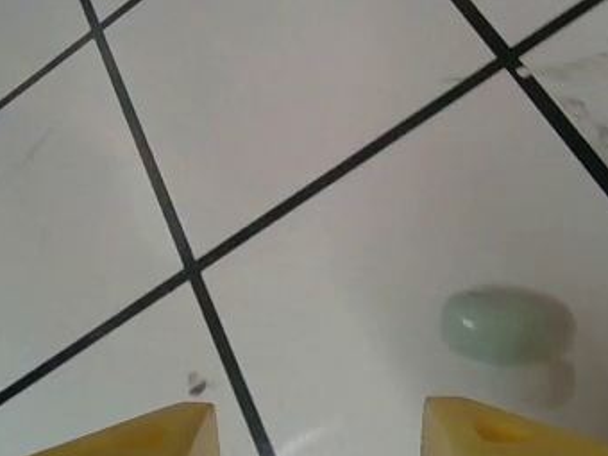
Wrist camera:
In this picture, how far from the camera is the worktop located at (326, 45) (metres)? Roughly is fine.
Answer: 0.20
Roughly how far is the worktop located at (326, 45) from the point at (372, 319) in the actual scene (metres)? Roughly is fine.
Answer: 0.08
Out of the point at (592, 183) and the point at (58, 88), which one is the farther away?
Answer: point at (58, 88)
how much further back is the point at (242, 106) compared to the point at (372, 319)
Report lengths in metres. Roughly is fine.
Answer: 0.03
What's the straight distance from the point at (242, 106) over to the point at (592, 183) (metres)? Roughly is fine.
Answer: 0.10
